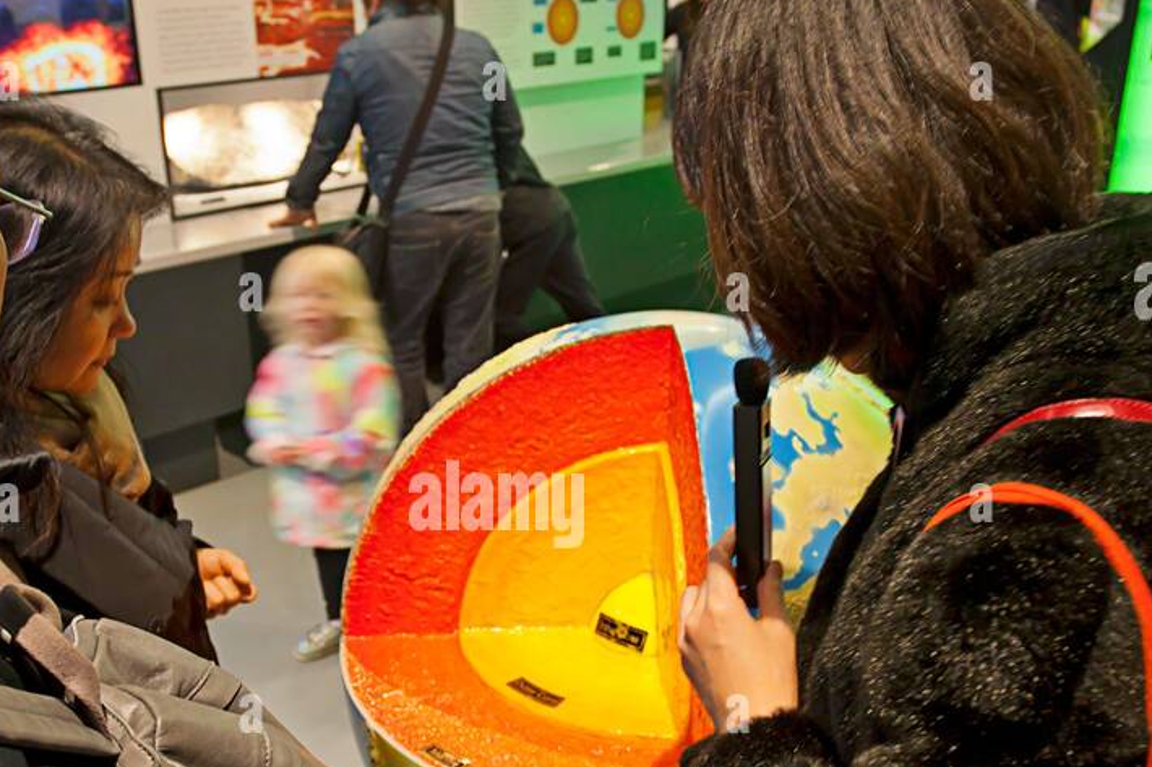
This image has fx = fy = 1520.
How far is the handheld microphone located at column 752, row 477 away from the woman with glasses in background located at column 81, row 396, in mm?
671 millimetres.

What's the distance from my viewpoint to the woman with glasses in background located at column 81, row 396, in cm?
139.0 centimetres.

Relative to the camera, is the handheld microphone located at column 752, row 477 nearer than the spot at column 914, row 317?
No.

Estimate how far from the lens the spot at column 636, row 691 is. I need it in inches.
60.3 inches.

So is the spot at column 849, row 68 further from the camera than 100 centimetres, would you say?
No.

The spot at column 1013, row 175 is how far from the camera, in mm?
831 millimetres.

